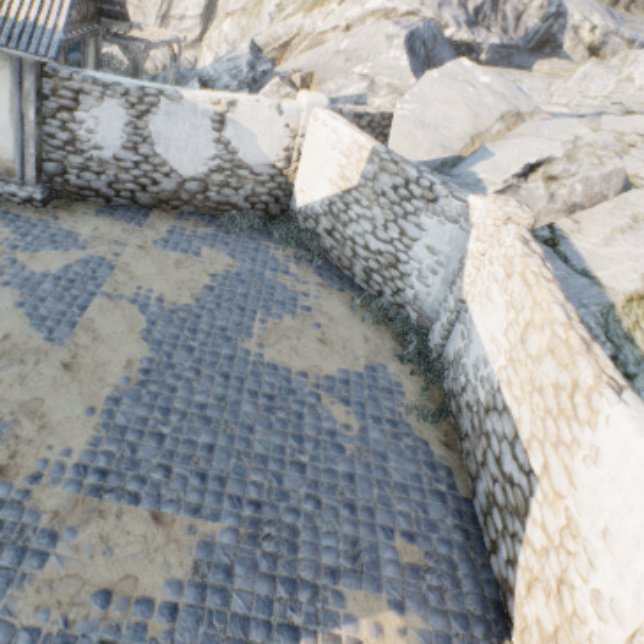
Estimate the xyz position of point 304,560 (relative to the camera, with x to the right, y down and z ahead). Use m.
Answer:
(-0.25, 2.77, 7.06)

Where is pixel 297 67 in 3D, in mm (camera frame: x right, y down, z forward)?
(-970, -9623, 20349)

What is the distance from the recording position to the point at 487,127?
44.1 ft

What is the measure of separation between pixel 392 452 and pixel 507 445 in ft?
5.65

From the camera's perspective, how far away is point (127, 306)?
10031mm

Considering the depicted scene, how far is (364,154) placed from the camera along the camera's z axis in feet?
38.6

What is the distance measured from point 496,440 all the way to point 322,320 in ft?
13.8

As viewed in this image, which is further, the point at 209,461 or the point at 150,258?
the point at 150,258

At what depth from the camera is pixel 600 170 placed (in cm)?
1128

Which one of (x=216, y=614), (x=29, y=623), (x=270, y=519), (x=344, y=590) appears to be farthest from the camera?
(x=270, y=519)

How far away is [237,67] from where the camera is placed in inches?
827

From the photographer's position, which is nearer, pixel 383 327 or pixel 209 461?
pixel 209 461

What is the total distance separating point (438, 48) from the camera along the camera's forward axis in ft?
63.7

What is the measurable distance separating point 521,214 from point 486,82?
23.9ft

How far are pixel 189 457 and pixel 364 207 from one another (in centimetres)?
668

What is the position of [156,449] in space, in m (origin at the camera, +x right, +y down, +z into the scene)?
(-2.29, 1.69, 7.72)

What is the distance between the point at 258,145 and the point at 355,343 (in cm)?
550

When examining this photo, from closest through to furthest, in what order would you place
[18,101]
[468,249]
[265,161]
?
[468,249] → [18,101] → [265,161]

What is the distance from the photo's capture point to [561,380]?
6852 mm

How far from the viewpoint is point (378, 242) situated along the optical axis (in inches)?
471

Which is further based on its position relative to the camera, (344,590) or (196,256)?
(196,256)

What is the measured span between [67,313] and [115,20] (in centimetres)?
911

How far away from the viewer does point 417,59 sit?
18.2 metres
